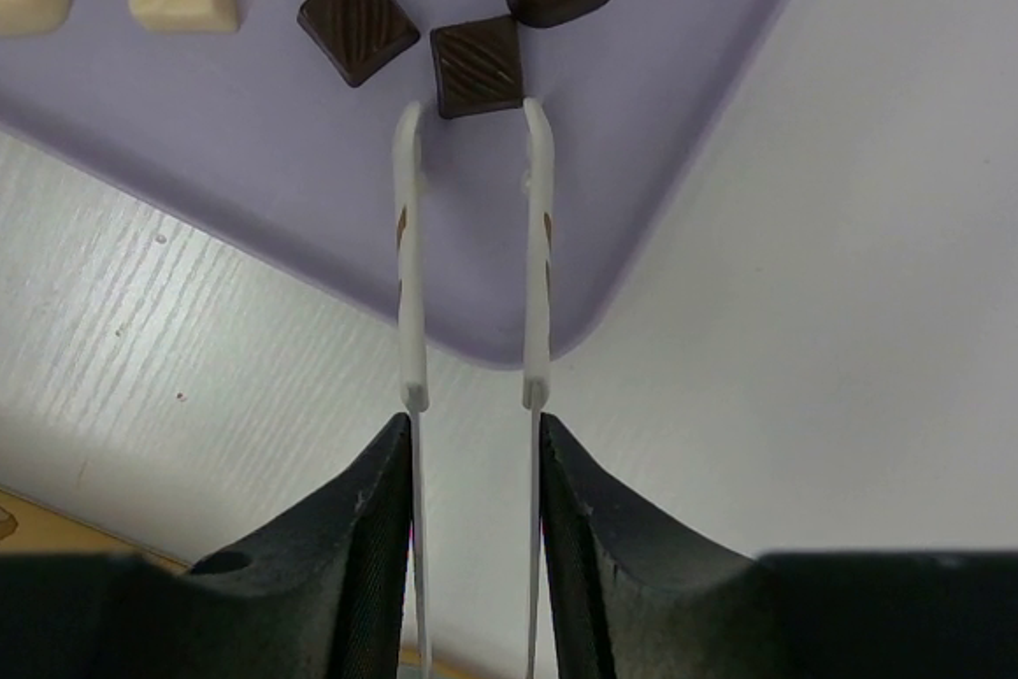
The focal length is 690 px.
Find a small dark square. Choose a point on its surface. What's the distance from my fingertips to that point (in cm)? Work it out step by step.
Where the fingertips would meet: pixel (474, 431), depth ~ 14.9 cm
Small dark square: pixel (476, 53), depth ~ 20.0 cm
Forward = object depth - fingertip depth = 20.0 - 14.9 = 5.1 cm
Right of the fingertips ~ 0.0 cm
Down from the fingertips ~ -10.3 cm
Straight-line distance = sqrt(forward**2 + right**2 + down**2) = sqrt(5.1**2 + 0.0**2 + (-10.3)**2) = 11.5 cm
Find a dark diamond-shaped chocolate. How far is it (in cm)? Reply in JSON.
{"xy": [351, 16], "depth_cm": 19.7}
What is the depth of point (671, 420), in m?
0.248
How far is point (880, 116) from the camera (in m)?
0.226
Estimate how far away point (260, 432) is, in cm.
23.9
